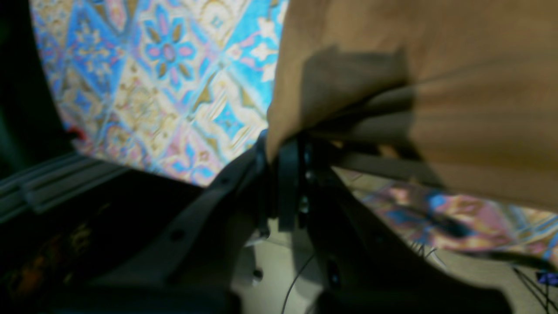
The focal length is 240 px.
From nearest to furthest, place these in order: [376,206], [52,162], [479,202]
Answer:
[479,202] → [376,206] → [52,162]

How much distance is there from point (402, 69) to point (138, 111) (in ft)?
0.952

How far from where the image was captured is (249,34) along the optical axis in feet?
0.634

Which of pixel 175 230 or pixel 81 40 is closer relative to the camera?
pixel 175 230

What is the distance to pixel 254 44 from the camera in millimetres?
195

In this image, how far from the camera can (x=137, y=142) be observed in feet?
1.038

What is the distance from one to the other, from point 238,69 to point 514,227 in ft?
0.812

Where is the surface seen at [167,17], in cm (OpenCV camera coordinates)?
(-10.7, -13.2, 21.8)

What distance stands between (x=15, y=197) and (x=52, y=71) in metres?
0.236

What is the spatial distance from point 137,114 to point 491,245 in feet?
1.245

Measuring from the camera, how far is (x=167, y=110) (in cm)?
26.8

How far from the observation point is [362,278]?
0.060 metres

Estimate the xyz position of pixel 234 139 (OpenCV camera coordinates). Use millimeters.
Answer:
(-50, -20, 245)

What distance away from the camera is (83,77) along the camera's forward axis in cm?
30.5

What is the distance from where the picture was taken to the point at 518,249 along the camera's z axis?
0.567 feet

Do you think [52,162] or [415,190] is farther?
[52,162]

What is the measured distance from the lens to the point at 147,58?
0.249 metres

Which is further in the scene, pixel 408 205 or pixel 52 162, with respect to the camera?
pixel 52 162

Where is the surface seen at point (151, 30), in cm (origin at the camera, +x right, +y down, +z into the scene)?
(-13.0, -12.7, 23.1)

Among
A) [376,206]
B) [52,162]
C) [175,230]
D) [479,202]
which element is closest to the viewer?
[175,230]

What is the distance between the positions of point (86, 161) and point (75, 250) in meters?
0.200

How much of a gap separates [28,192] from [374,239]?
0.563 metres

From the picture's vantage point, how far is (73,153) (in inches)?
18.11
